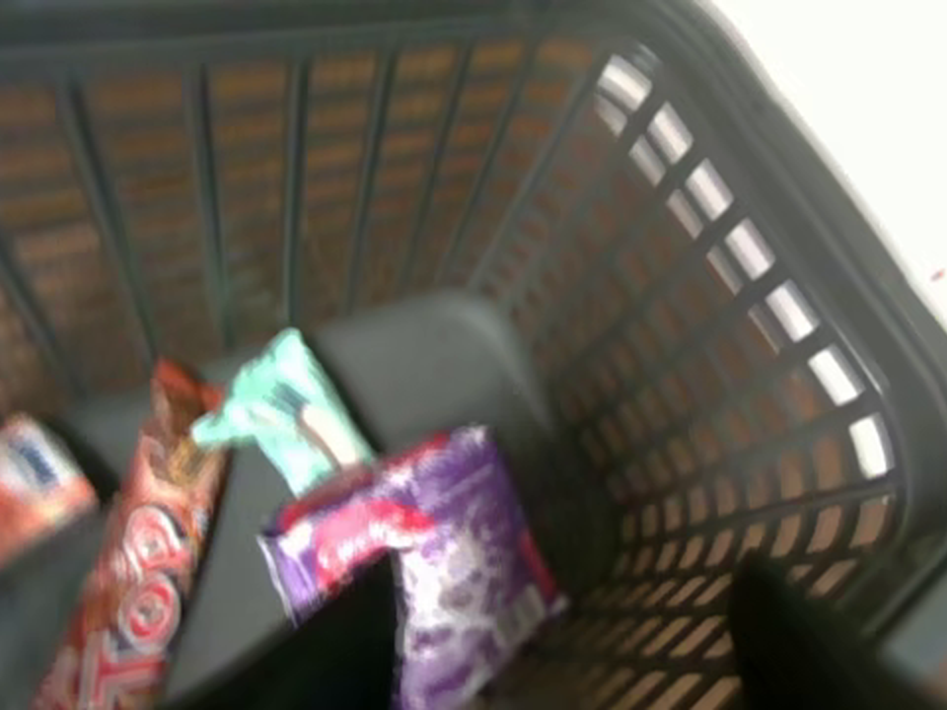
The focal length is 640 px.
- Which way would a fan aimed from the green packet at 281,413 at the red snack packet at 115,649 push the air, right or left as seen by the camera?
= left
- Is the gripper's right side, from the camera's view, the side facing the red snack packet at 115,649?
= no
